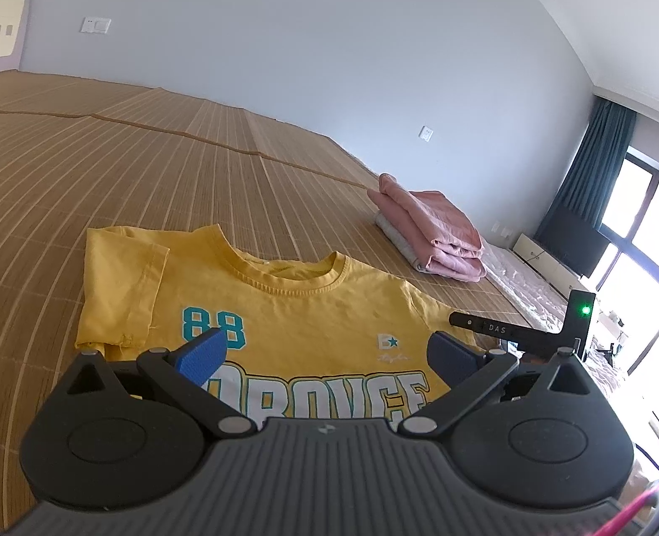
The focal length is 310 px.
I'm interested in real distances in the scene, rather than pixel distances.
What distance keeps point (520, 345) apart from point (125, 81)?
173.9 cm

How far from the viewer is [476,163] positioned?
7.157 ft

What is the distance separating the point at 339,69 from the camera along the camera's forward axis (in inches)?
57.41

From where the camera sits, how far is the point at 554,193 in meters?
2.771

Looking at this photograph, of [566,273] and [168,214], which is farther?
[566,273]

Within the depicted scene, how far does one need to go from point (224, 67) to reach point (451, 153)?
162.5cm

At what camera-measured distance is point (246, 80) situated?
1335 millimetres

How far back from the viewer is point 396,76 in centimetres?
158.0

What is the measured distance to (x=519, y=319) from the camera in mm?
529

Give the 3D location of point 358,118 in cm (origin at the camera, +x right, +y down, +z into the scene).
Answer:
(16.8, -86.4, 167.4)

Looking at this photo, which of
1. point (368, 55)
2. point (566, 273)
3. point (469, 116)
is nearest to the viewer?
point (368, 55)

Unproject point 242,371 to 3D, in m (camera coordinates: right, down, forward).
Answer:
(-0.062, 0.075, 0.212)

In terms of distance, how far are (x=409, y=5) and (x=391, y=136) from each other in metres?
0.871

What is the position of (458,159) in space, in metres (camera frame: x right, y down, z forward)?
(0.958, -0.805, 2.103)

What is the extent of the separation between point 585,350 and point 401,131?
6.084 feet

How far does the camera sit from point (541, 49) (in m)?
1.710

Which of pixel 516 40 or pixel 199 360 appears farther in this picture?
pixel 516 40

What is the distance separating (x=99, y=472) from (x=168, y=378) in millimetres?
41

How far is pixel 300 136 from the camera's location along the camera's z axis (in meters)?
1.204

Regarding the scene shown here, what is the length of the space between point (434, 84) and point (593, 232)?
235.4 centimetres

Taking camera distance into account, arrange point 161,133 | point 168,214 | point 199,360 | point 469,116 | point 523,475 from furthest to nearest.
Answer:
point 469,116
point 161,133
point 168,214
point 199,360
point 523,475

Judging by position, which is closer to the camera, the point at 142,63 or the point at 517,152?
the point at 142,63

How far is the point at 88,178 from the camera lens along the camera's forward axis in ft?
1.037
